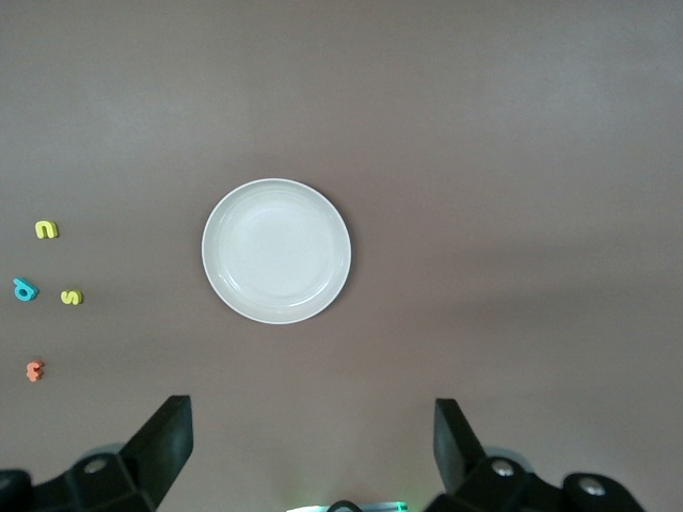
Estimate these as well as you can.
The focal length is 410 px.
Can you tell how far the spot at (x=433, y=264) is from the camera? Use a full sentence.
The range from the camera to the spot at (x=433, y=264) is 22.7 inches.
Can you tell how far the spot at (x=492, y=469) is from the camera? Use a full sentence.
The range from the camera to the spot at (x=492, y=469) is 4.1 inches.
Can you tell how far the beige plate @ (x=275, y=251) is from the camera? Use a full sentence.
The range from the camera to the beige plate @ (x=275, y=251) is 22.3 inches.
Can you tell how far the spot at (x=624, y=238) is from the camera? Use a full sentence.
The range from the camera to the spot at (x=624, y=238) is 22.3 inches.
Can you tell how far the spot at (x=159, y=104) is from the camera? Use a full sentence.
The range from the camera to the spot at (x=159, y=104) is 20.9 inches.
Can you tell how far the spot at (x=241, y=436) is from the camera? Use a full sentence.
The range from the camera to the spot at (x=241, y=436) is 25.0 inches.
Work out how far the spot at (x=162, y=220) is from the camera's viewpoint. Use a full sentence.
The depth at the spot at (x=162, y=220) is 22.2 inches.
